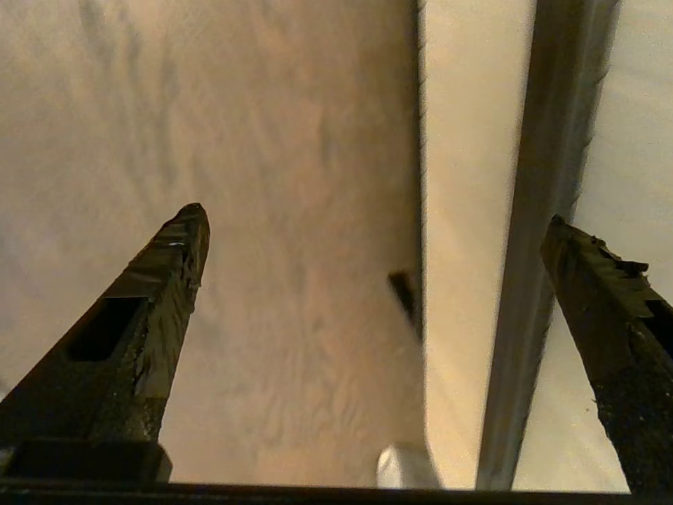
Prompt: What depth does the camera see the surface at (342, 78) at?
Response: approx. 39cm

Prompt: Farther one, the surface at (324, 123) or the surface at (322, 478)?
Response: the surface at (322, 478)

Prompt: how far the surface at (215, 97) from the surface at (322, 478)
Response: approx. 60cm

